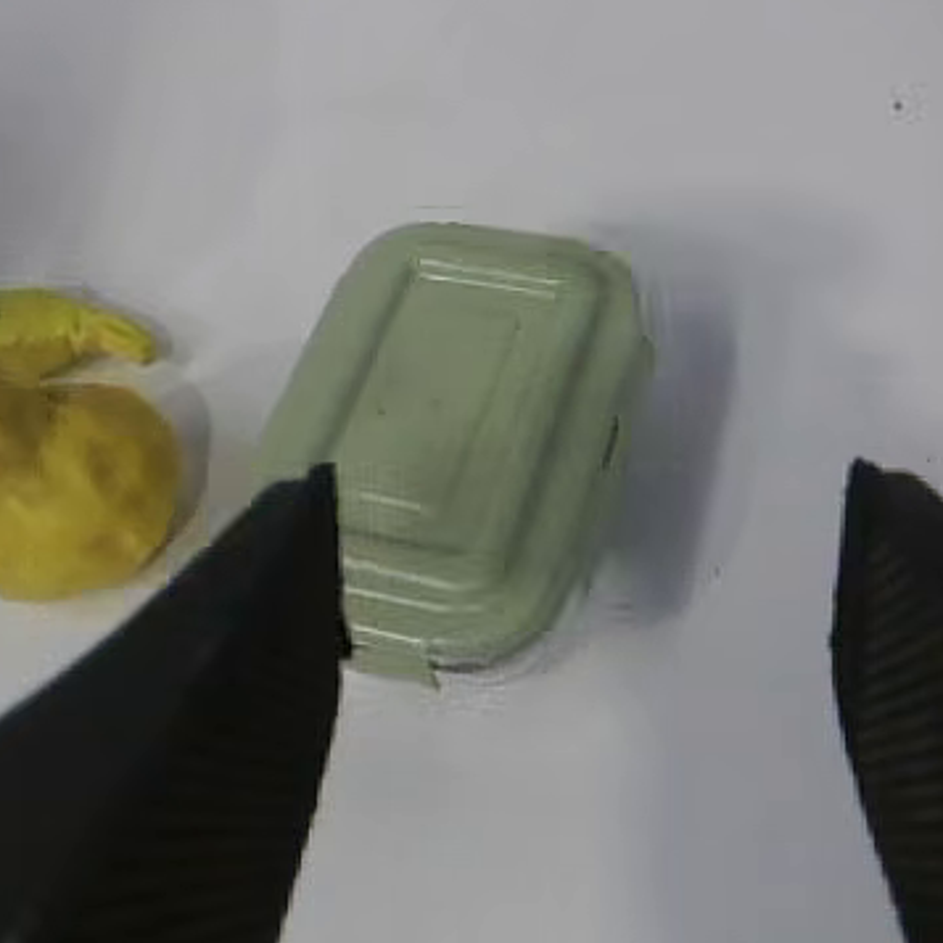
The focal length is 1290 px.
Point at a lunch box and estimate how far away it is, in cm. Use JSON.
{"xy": [463, 429], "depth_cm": 37.9}
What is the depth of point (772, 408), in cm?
44.1
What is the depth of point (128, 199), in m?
0.536
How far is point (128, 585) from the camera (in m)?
0.426
